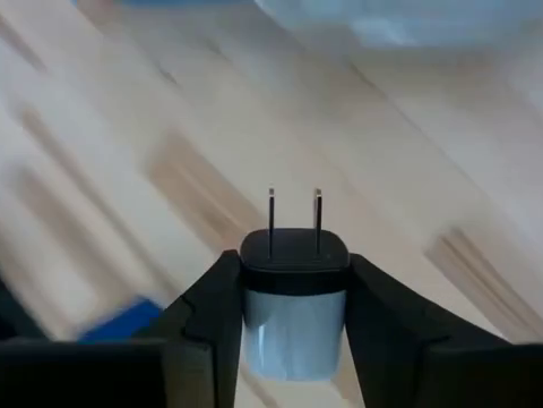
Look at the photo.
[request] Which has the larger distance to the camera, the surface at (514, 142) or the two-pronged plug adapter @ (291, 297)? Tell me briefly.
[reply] The surface at (514, 142) is the more distant one.
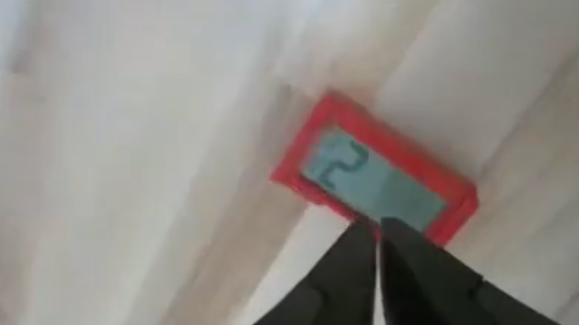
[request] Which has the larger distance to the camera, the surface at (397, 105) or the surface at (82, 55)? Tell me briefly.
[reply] The surface at (82, 55) is the more distant one.
